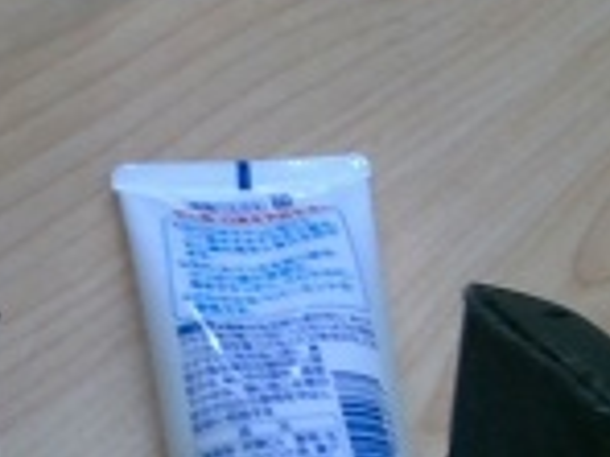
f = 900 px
Estimate how far the surface at (88, 113) lies from the surface at (298, 273) in the physical scene.
7.5 centimeters

Camera-to-surface at (187, 323) range?
18.0 centimeters

how far away is the surface at (88, 113) from the camera in this shot
22.7 centimeters

Please compute the straight-line distance between the surface at (195, 51) and the surface at (599, 166).
10.9 centimeters

In this picture, how far from the camera is the surface at (298, 273)?
19.4 centimeters

the depth at the surface at (195, 51)?
24.5 centimeters

What's the straight distance from the surface at (187, 323) over to the surface at (286, 6)?
11.6 centimeters

